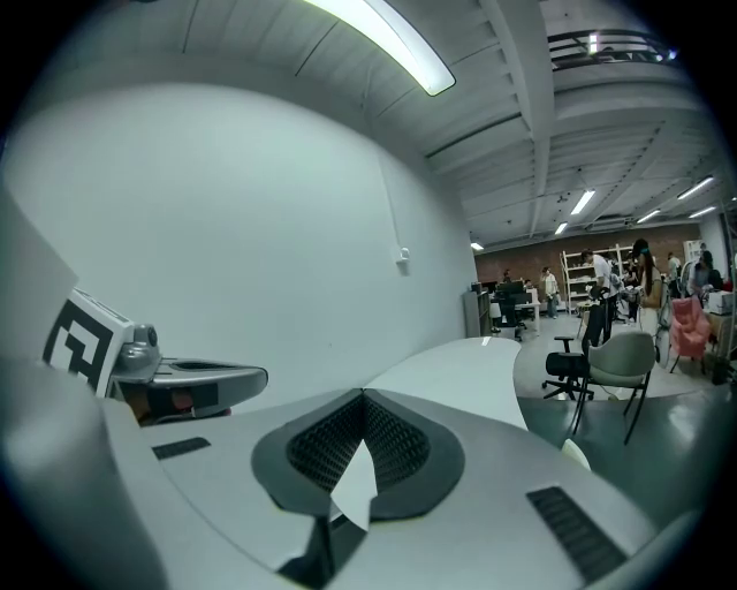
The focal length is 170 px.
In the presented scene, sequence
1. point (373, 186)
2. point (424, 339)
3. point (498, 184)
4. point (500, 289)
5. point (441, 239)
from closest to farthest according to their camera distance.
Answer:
point (373, 186), point (424, 339), point (441, 239), point (498, 184), point (500, 289)

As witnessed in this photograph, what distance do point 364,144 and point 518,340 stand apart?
4.280 meters

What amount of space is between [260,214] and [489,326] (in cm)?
263.7

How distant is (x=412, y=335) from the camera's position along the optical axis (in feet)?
3.319

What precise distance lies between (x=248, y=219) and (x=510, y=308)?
418.6cm

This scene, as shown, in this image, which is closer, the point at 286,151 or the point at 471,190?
the point at 286,151

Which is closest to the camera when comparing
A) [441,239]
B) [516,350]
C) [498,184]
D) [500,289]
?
[516,350]

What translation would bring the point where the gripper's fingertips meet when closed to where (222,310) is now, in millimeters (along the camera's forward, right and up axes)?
(305, -391, 33)

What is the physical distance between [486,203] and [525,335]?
9.843 ft

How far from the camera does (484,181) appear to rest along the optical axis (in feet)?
6.604

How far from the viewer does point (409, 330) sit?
99.2cm

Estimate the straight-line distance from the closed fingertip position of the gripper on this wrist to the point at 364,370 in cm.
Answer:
67.8

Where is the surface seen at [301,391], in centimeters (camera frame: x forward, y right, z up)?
(54.2, -21.7, -29.8)

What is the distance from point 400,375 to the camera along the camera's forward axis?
761 millimetres

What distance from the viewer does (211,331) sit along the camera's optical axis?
0.385 m

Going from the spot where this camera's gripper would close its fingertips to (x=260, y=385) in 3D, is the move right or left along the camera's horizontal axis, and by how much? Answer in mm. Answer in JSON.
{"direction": "left", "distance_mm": 98}

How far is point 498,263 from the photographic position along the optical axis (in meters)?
4.704

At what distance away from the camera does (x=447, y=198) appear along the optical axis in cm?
178.3

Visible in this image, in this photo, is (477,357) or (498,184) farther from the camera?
(498,184)

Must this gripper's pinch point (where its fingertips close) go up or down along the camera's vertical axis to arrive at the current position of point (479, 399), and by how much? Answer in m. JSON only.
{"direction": "down", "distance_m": 0.260}

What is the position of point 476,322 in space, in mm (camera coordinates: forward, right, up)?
(1598, 1128, -189)

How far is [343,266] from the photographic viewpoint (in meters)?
0.712

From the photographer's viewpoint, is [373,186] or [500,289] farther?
[500,289]

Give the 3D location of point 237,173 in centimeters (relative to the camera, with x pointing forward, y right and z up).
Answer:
(43.3, -43.0, 44.0)

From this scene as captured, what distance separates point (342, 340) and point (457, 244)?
1.776 meters

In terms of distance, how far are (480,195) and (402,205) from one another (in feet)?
8.235

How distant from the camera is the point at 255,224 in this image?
482mm
